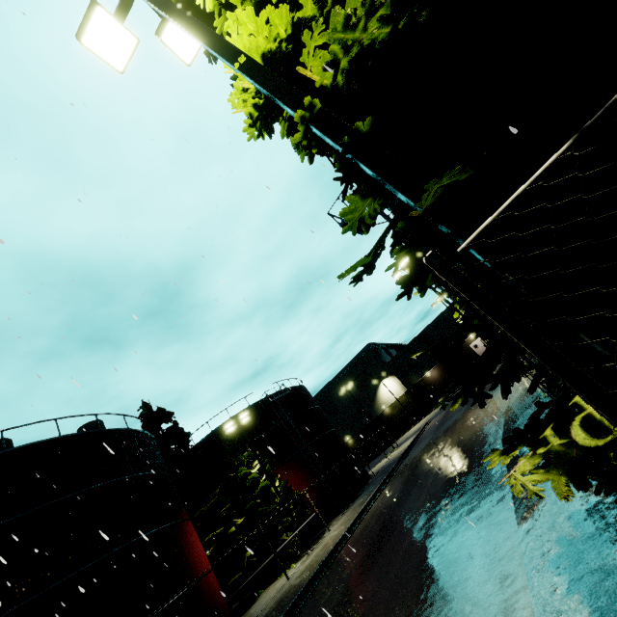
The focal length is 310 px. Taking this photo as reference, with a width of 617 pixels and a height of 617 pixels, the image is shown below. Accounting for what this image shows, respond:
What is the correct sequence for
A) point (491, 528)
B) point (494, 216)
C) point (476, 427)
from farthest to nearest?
1. point (476, 427)
2. point (491, 528)
3. point (494, 216)

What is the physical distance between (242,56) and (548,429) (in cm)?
462

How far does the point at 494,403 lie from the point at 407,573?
14.2 meters

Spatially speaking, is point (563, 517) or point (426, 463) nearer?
point (563, 517)

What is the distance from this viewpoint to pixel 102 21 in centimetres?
489

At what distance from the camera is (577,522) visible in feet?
15.6

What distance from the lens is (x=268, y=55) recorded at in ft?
11.1

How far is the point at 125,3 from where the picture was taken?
16.1 ft

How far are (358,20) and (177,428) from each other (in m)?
30.0

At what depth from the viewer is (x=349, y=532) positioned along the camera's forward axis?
1655cm

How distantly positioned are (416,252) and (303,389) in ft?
116

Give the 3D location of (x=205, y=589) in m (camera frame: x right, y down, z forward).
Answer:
(-5.48, 14.99, 16.45)

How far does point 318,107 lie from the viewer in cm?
276

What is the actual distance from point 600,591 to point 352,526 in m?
16.1

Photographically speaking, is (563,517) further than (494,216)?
Yes

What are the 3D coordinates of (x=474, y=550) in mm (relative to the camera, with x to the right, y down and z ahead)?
(3434, 5007, 6371)

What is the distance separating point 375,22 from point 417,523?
41.4 ft

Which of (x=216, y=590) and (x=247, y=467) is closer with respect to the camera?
(x=216, y=590)

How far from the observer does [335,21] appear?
2203 mm

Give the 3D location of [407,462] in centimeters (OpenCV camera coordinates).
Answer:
(771, 1199, 2406)

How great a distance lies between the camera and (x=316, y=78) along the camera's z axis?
8.32ft

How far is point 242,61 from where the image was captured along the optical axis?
131 inches

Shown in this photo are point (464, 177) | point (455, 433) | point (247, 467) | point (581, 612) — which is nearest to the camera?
point (464, 177)
